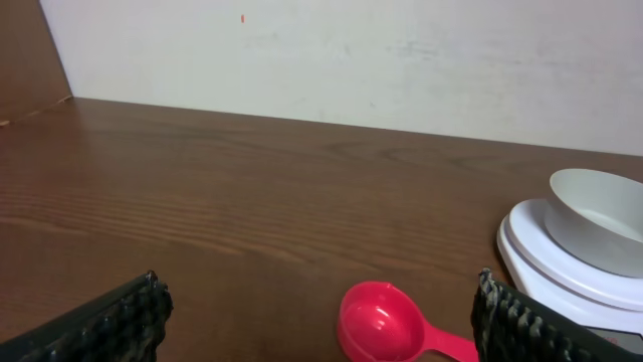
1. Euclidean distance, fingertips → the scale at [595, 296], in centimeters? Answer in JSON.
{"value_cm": 28.4}
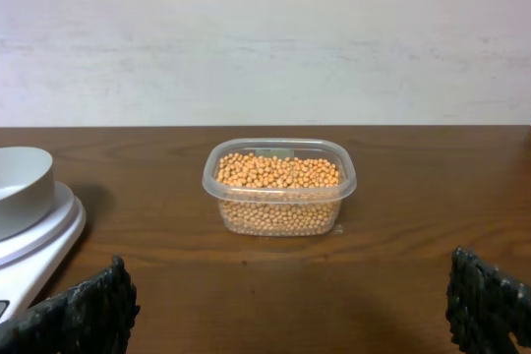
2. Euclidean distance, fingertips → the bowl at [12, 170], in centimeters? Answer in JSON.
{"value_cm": 35.9}
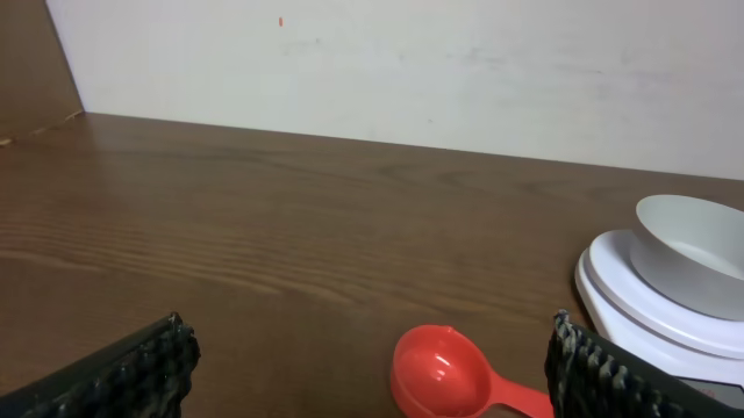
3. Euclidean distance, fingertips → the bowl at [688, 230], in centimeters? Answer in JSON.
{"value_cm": 35.9}
